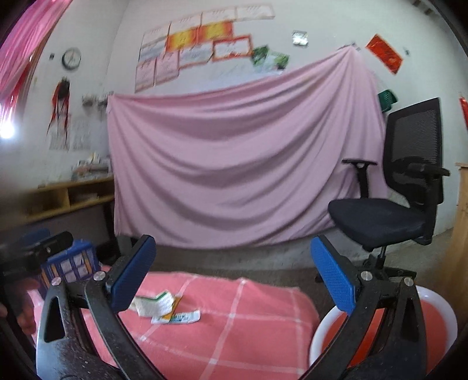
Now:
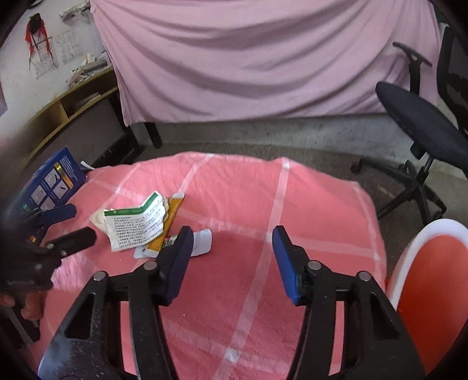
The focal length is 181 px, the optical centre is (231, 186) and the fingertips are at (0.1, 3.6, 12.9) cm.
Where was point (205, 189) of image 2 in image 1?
[194, 293]
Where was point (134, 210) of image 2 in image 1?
[151, 299]
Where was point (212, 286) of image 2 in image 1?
[200, 334]
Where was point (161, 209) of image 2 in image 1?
[170, 300]
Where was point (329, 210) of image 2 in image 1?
[266, 302]
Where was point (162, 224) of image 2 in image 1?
[171, 307]
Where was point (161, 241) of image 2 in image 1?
[170, 315]
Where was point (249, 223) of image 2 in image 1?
[220, 310]
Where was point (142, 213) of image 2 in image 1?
[157, 301]
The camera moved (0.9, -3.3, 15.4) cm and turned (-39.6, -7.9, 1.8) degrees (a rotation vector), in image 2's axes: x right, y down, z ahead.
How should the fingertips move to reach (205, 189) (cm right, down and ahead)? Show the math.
In image 1: (194, 293)
Lens distortion: too large to triangulate
Depth ~ 19.0 cm
Right of the camera = (x - centre x) * depth / focal length = (205 - 231) * 19.0 / 181 = -2.7 cm
Down from the camera = (y - centre y) * depth / focal length = (189 - 186) * 19.0 / 181 = 0.3 cm
From the fingertips = (right, down, depth) - fingertips = (-2.7, 0.3, 19.0) - (0.1, 3.6, 12.9) = (-2.8, -3.3, 6.1) cm
Between the fingers? no
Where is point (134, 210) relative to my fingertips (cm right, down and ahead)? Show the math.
In image 1: (151, 299)
Lens distortion: too large to triangulate
Depth ~ 17.0 cm
Right of the camera ~ -10.2 cm
Down from the camera ~ 2.5 cm
From the fingertips = (right, down, depth) - fingertips = (-10.2, 2.5, 17.0) - (0.1, 3.6, 12.9) = (-10.3, -1.1, 4.1) cm
Between the fingers? no
